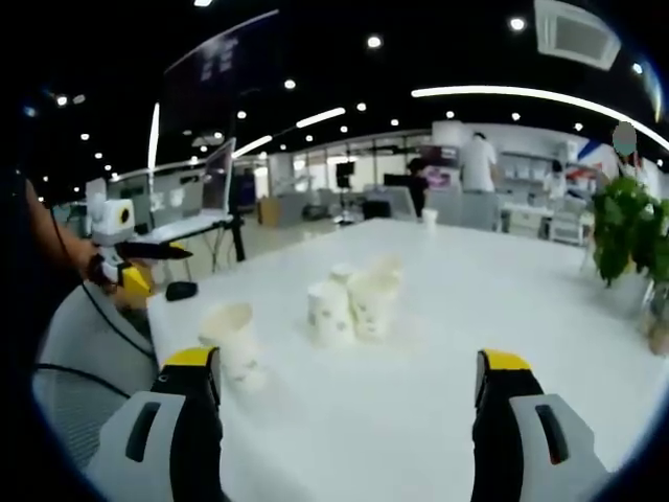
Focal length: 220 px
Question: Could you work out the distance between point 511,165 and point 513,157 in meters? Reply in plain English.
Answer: Roughly 0.21 metres in a straight line.

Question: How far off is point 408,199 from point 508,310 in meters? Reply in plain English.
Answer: It's about 2.05 metres.

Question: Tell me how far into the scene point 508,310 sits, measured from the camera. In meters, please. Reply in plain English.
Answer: Depth: 0.33 metres.

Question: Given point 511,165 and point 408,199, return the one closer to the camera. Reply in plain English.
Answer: Closer: point 408,199

